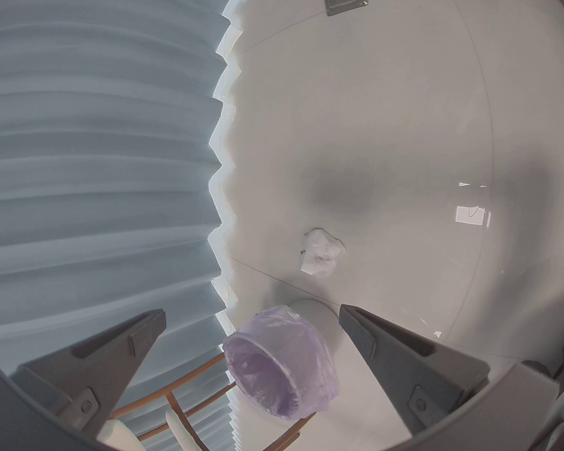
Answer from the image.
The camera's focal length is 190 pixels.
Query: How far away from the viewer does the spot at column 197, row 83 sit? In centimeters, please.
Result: 48.4 cm, roughly.
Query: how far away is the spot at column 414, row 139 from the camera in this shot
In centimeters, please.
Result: That's 29.9 cm.
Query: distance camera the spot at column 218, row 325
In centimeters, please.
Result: About 80.2 cm from the camera.
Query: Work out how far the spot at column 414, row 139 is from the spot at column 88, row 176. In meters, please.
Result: approx 0.758 m
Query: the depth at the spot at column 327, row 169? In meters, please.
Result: Close to 0.419 m.
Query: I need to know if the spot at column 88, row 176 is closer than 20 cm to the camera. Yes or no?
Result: no
